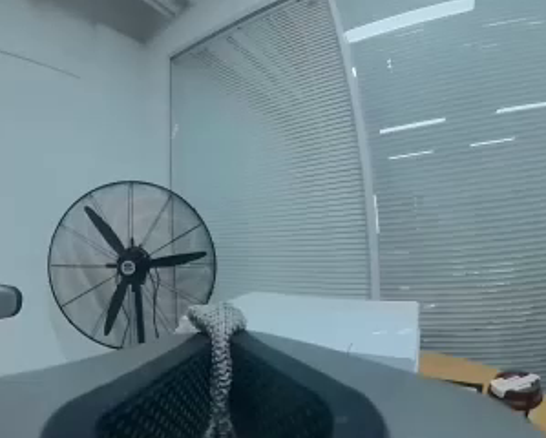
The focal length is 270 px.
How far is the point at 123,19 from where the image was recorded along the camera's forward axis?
58.11 inches

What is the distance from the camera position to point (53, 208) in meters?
1.101

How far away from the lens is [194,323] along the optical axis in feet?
0.345

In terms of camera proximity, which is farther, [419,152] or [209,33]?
[209,33]

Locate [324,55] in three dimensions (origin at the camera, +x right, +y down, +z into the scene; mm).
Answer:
(256, -741, 1157)

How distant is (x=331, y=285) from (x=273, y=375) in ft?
3.640

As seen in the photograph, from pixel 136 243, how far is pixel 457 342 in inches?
53.26

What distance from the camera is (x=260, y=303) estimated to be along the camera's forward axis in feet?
2.240

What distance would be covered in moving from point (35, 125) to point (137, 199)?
2.275 feet

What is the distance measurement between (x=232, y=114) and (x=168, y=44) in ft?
2.712

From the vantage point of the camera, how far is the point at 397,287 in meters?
1.024

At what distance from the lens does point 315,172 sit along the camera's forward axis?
1182mm

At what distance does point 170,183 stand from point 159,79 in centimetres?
74.0

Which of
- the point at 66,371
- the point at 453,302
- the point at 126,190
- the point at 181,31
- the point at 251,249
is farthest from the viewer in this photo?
the point at 181,31

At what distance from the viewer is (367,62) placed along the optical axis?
1.069 m

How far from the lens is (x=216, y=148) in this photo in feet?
4.662

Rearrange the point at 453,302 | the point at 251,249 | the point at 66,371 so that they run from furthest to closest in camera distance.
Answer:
the point at 251,249, the point at 453,302, the point at 66,371

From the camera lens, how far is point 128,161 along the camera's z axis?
148.3 cm

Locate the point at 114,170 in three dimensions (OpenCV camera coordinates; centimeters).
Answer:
(-90.7, -27.4, 140.1)

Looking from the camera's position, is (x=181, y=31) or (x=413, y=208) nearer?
(x=413, y=208)

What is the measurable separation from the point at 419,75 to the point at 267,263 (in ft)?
3.336

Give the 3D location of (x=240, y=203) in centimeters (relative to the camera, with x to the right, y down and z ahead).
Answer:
(-15.9, -7.5, 134.4)

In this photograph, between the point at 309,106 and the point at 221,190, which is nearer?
the point at 309,106
